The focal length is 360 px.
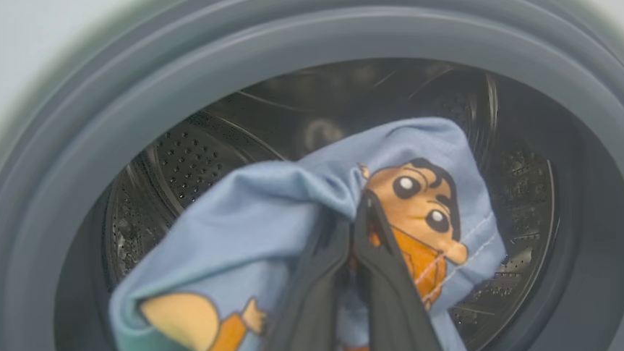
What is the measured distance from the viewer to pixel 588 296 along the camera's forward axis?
0.650ft

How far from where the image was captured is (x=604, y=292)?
186 millimetres

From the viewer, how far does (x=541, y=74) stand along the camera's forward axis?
119mm

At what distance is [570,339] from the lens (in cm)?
21.4

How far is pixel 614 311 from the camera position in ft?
0.591

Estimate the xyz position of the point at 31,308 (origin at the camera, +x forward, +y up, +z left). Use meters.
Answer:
(0.154, -0.051, 0.107)

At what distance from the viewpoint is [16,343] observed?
0.158 metres

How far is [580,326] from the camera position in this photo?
0.205m

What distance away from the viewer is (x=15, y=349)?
0.522 feet

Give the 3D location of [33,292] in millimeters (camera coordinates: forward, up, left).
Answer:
(152, -44, 105)

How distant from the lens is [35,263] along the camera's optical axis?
14.7 cm
